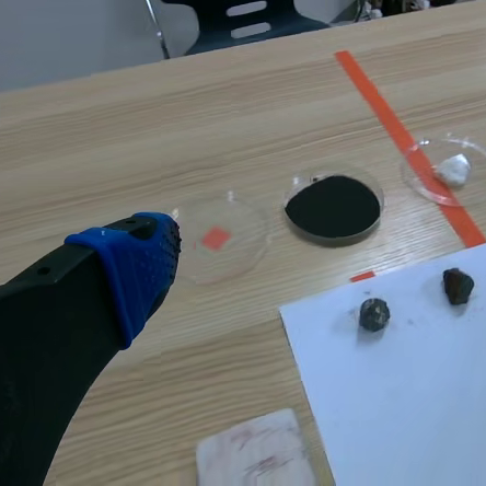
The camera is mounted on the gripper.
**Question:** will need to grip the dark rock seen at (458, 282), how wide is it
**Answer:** 0.021 m

